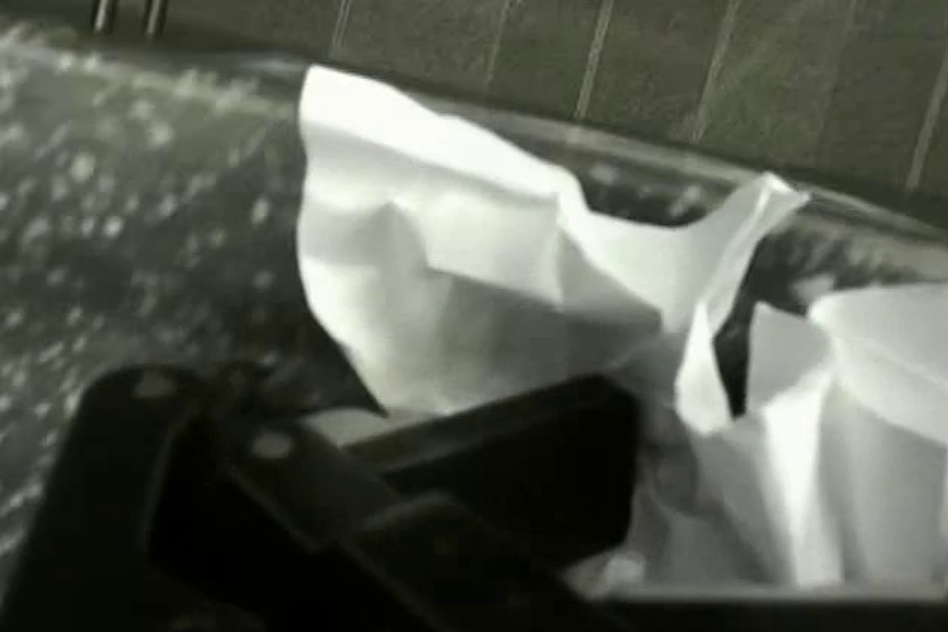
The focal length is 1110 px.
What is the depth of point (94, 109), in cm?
14.2
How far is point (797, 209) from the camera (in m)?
0.14
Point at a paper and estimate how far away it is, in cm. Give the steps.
Pixel: (490, 291)
Edges: (299, 225), (717, 327)
Size in pixels = sqrt((717 - 299)^2 + (327 - 225)^2) = 430 px
Real size ≈ 5.3 cm
Distance = focal length * real size / size in pixels = 1110 * 5.3 / 430 = 13.7 cm
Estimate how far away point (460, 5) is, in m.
1.01
